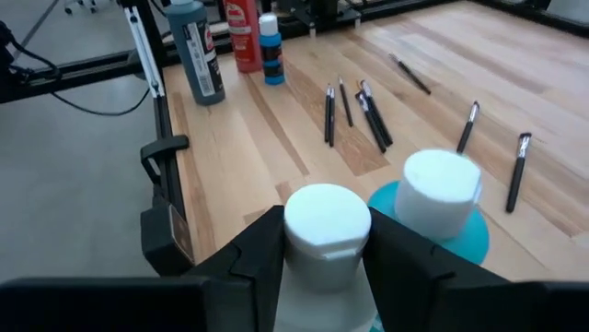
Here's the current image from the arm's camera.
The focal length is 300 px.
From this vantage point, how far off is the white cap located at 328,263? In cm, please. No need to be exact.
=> 9 cm
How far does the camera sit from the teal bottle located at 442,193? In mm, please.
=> 99 mm
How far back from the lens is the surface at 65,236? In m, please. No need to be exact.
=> 1.31 m
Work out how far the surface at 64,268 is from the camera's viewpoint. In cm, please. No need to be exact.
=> 120 cm
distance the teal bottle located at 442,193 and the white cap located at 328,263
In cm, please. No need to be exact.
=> 5 cm
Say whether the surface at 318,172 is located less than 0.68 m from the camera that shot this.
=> yes
